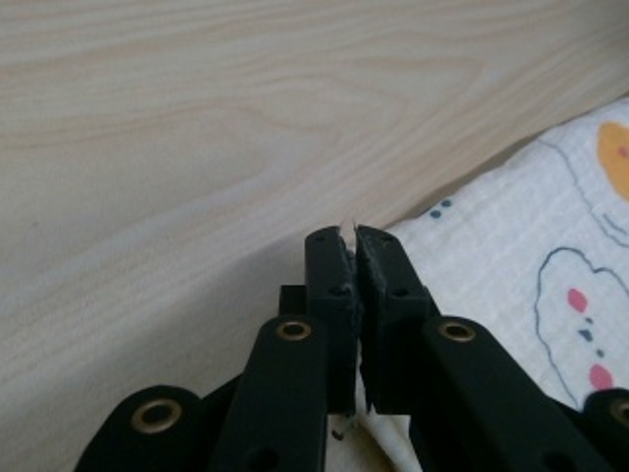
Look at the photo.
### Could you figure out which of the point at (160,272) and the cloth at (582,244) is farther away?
the cloth at (582,244)

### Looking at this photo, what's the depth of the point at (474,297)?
0.109 m

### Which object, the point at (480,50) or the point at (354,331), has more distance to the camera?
the point at (480,50)

